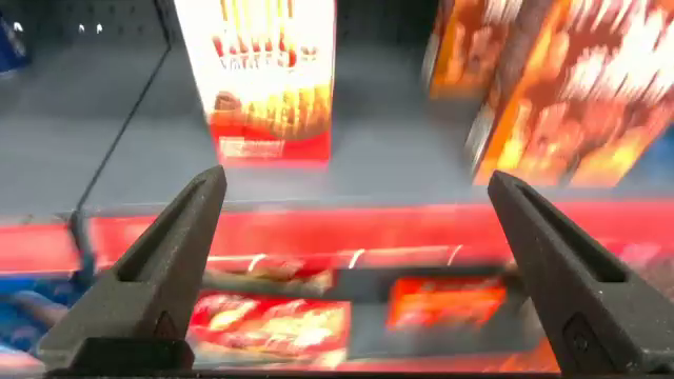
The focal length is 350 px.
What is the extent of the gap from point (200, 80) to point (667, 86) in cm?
36.0

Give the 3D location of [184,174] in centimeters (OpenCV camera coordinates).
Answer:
(-13.6, -1.3, 31.1)

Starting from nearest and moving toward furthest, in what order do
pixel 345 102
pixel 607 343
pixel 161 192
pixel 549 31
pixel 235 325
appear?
1. pixel 607 343
2. pixel 549 31
3. pixel 161 192
4. pixel 345 102
5. pixel 235 325

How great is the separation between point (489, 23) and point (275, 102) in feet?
0.879

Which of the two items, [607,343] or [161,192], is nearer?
[607,343]

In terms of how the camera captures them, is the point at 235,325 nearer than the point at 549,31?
No

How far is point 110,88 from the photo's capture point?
396 mm

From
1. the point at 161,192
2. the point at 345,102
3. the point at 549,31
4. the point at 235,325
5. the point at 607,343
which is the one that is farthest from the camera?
the point at 235,325

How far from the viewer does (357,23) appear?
1.557ft

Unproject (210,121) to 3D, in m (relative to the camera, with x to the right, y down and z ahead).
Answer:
(-0.108, -0.058, 0.296)

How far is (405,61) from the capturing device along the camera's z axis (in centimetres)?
46.4

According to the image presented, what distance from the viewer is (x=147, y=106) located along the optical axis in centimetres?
37.6

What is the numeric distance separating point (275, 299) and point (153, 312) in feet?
1.706

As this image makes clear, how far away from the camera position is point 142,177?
0.307 meters

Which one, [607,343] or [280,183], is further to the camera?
[280,183]

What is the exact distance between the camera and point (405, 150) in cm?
35.0

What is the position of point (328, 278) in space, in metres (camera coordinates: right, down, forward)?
(-0.014, 0.175, 0.670)

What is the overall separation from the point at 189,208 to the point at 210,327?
49.9 centimetres

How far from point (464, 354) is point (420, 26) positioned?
1.847 ft

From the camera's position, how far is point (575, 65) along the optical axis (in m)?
0.246

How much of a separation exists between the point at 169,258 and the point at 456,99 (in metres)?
0.398

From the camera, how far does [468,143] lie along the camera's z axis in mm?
341

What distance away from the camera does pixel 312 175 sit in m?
0.321
